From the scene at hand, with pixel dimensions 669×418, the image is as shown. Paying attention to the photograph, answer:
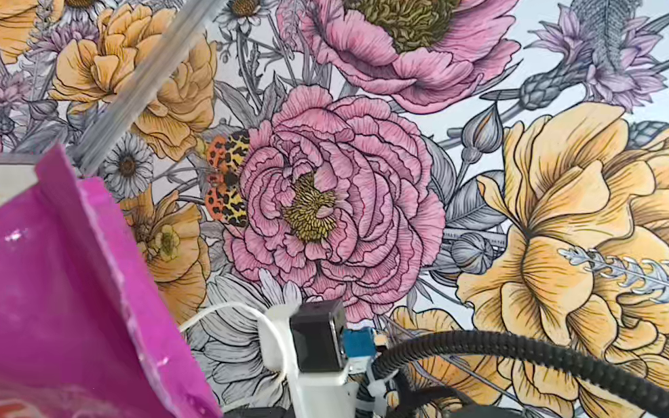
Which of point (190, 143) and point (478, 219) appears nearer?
point (478, 219)

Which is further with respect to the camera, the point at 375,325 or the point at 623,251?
the point at 375,325

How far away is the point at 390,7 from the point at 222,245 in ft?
1.437

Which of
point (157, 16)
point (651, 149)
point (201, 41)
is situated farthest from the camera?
point (201, 41)

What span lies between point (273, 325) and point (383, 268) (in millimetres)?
459

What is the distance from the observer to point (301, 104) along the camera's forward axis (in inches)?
28.55

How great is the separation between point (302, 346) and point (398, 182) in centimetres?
45.8

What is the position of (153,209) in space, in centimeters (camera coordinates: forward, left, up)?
(81.7, 34.7, -0.1)

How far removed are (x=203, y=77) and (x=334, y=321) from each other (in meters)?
0.621

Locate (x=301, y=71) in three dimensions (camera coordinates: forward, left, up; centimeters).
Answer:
(72.1, 5.7, 20.3)

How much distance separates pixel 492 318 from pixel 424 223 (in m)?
0.142

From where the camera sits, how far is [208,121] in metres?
0.773

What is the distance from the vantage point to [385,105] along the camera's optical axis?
692 mm

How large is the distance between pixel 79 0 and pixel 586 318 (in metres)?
0.764

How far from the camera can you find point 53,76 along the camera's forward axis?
63.0 cm

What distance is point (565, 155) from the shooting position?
0.646 m

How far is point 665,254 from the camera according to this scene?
0.631 m

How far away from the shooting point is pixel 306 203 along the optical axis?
0.735 m

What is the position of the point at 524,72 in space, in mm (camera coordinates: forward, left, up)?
(649, -227, 163)

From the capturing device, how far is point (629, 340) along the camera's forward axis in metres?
0.645

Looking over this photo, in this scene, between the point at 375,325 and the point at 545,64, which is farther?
the point at 375,325

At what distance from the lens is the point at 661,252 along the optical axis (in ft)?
2.072

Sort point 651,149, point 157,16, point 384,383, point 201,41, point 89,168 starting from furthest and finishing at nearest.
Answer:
point 89,168 > point 201,41 > point 157,16 > point 651,149 > point 384,383
